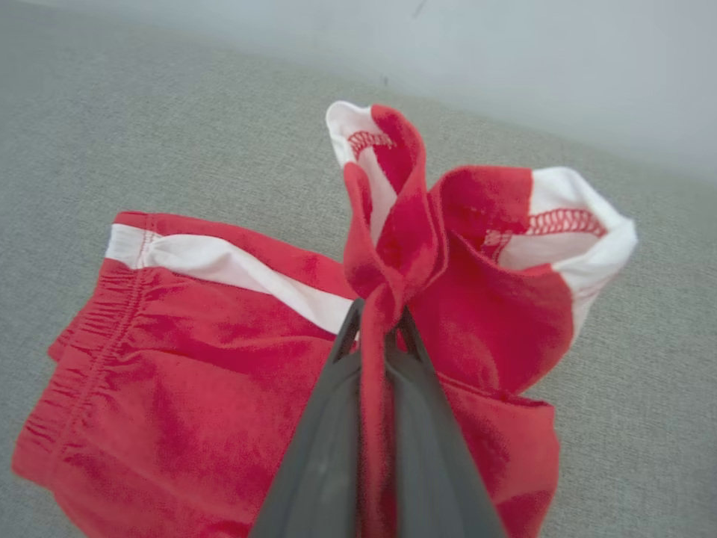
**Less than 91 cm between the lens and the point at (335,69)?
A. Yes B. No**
A. Yes

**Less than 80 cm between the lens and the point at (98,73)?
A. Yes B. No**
A. Yes

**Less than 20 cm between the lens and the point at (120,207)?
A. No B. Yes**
A. No

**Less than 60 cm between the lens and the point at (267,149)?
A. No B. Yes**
B. Yes

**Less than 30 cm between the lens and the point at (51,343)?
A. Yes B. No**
A. Yes

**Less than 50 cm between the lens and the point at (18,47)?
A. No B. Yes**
B. Yes

